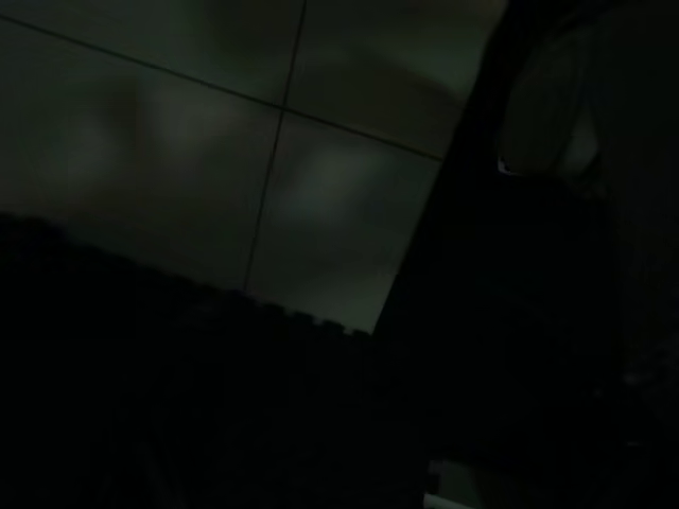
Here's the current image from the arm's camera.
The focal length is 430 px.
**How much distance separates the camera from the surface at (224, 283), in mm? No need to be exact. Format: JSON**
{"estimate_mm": 652}

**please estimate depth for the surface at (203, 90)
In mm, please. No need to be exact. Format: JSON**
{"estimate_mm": 541}

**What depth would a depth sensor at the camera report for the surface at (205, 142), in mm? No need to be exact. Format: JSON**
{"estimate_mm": 570}

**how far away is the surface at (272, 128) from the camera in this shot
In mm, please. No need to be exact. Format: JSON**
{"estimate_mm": 552}

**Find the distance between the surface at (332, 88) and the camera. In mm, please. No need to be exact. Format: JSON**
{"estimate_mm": 518}

